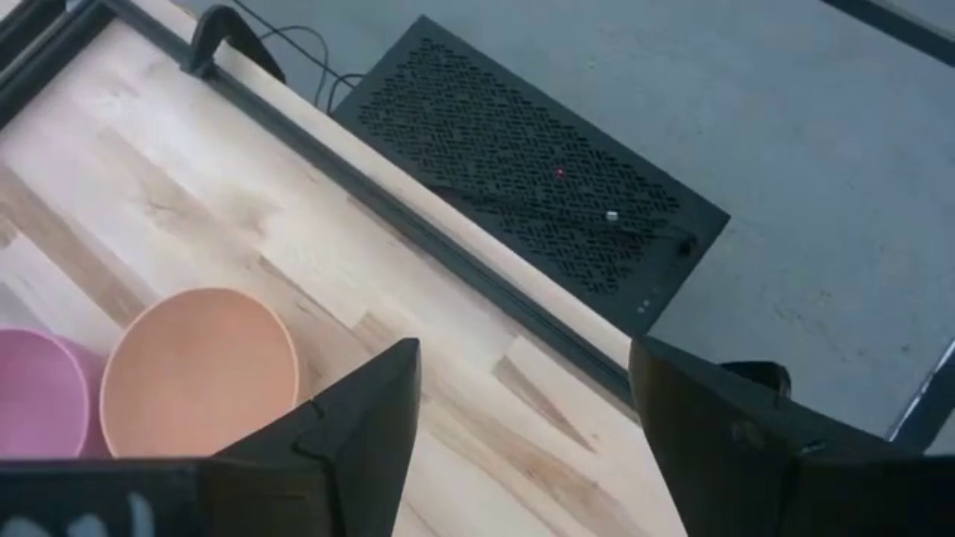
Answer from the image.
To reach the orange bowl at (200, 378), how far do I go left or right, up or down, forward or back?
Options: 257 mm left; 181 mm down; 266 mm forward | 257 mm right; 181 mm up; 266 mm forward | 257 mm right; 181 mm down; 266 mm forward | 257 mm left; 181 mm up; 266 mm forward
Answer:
257 mm left; 181 mm down; 266 mm forward
